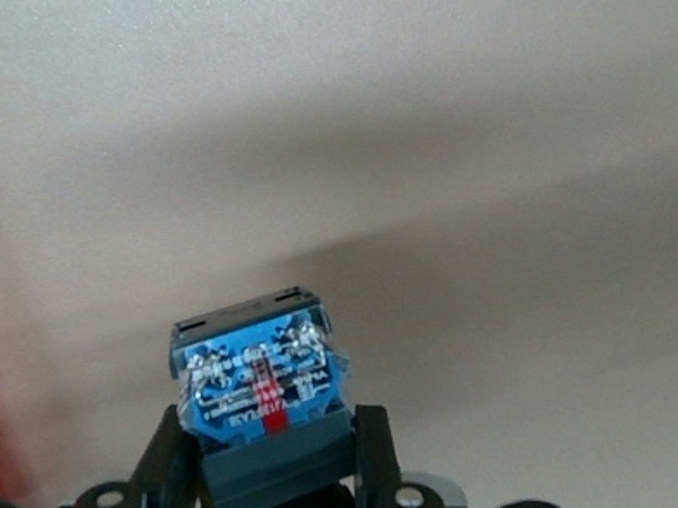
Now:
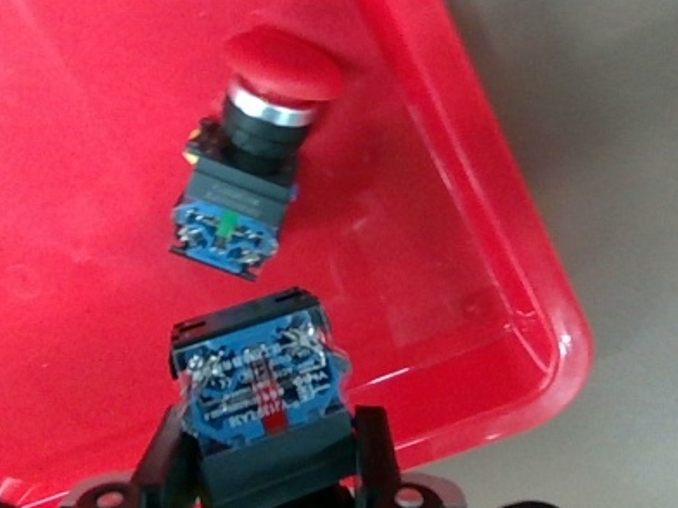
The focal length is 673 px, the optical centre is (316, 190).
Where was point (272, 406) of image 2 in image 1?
moved
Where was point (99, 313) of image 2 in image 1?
out of view
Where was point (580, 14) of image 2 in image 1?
[20, 257]
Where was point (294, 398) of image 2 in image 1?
moved
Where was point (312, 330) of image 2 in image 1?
moved
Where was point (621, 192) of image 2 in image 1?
[64, 423]
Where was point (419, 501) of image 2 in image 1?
on the gripper
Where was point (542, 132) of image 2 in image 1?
out of view
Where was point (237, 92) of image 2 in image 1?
out of view
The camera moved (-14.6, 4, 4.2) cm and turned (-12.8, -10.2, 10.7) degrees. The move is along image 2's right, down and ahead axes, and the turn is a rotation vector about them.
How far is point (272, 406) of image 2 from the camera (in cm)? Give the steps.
In image 1: it moved, so can't triangulate
Depth by eye ~ 13.9 cm
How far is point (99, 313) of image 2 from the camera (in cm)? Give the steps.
In image 1: out of view, so can't triangulate
Depth by eye ~ 27.6 cm
